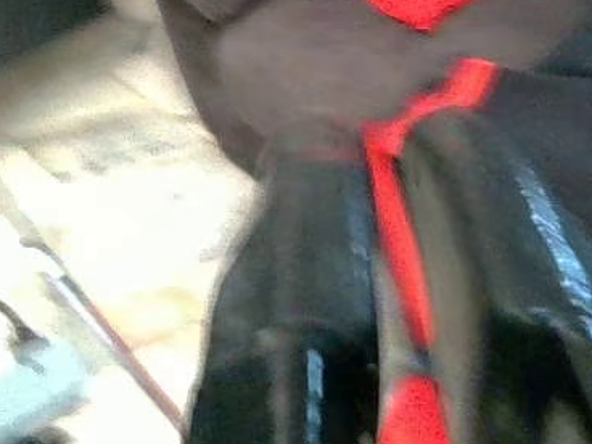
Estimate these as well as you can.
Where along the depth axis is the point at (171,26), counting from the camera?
Maybe 107.6 cm.
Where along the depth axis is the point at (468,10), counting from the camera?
Maybe 81.5 cm.
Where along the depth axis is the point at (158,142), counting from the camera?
Maybe 136.1 cm.
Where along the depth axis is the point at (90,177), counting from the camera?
Maybe 132.1 cm.
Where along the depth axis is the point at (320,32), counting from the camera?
Maybe 84.4 cm.
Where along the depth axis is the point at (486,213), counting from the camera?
Maybe 6.7 cm.
